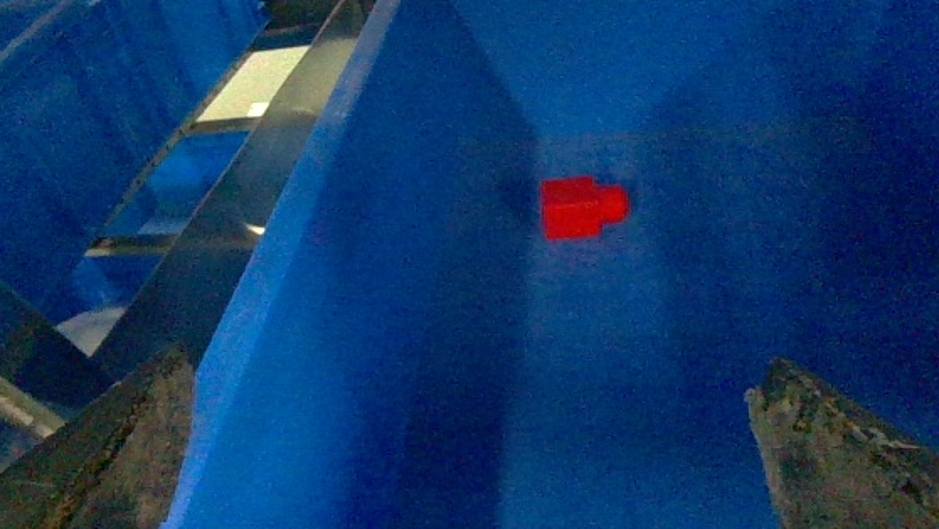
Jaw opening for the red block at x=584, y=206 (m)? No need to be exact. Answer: 0.04 m
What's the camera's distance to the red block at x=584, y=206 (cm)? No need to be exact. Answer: 46 cm
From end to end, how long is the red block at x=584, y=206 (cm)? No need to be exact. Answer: 6 cm
